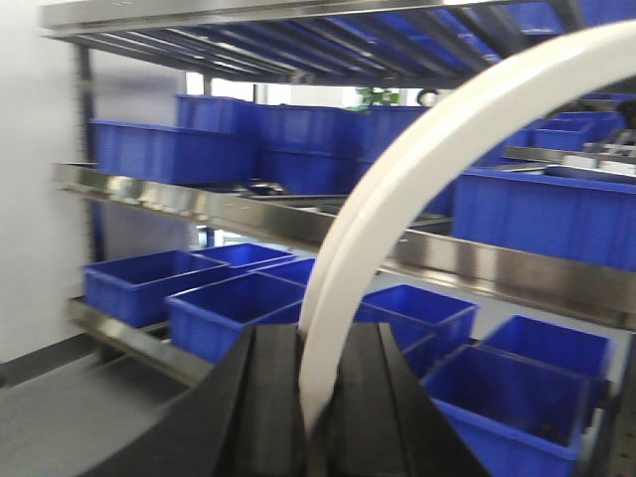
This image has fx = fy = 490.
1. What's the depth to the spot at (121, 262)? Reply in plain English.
Around 6.7 ft.
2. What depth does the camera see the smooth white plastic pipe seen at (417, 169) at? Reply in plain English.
Estimated at 0.3 ft.
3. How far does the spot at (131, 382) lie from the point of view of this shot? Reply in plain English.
It's roughly 6.6 ft from the lens.
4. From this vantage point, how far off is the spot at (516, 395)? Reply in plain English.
Roughly 5.0 ft.
